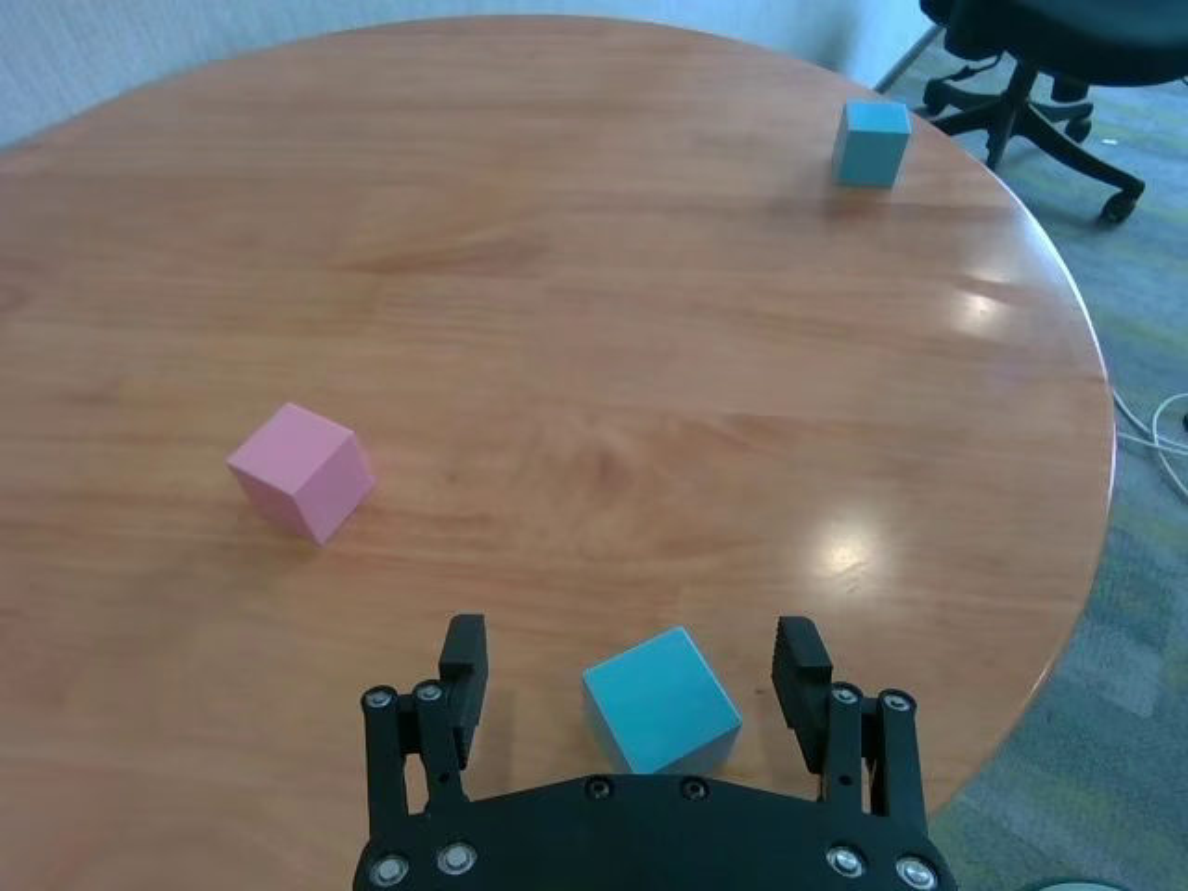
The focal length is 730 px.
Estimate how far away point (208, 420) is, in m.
0.289
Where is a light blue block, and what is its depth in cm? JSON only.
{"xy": [659, 697], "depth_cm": 18.1}
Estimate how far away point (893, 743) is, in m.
0.133
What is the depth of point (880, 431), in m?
0.273
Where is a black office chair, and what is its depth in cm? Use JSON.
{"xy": [1040, 56], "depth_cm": 132.5}
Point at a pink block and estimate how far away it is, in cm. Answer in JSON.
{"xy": [301, 470], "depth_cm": 23.2}
